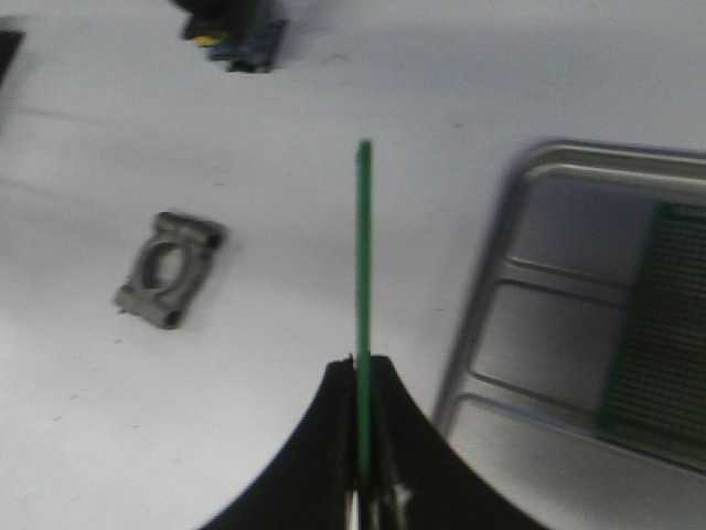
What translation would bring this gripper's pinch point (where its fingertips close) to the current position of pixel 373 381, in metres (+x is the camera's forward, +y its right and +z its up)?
(-0.016, 0.001, 0.008)

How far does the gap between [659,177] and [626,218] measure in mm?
18

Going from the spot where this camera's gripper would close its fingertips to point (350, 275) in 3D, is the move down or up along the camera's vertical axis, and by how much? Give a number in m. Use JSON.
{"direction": "up", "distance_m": 0.022}

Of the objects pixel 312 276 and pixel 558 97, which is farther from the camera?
pixel 312 276

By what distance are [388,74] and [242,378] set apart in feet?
0.518

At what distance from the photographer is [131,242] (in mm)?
301

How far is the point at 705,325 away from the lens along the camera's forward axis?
17.7 cm

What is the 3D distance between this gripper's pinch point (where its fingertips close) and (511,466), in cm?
10.0

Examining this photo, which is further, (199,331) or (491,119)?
(199,331)

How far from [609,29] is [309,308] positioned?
17.0 cm

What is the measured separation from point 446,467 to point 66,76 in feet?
1.279

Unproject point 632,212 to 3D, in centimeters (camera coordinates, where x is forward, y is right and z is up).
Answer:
(19.6, 10.1, 1.4)

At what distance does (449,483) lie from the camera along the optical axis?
7.0 cm

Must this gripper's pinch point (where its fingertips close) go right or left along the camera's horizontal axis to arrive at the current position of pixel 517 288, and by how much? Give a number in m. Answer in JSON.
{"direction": "right", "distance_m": 0.060}

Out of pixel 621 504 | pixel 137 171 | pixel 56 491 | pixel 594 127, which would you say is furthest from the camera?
pixel 137 171

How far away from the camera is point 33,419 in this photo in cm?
29.4

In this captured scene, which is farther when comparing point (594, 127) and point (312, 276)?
point (312, 276)

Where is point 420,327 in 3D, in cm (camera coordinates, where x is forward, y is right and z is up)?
(22.0, 2.9, -3.0)

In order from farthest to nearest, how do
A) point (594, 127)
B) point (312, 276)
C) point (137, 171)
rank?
point (137, 171) > point (312, 276) > point (594, 127)

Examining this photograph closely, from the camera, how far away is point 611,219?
0.198 metres

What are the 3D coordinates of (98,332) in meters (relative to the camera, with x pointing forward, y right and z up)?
(0.292, -0.134, -0.043)

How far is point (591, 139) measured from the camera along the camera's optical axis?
0.695ft

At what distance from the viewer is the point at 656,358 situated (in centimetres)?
18.0

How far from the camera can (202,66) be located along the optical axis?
31.8cm

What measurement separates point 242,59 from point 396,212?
123 mm

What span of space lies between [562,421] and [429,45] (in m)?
0.172

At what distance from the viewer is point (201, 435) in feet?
0.813
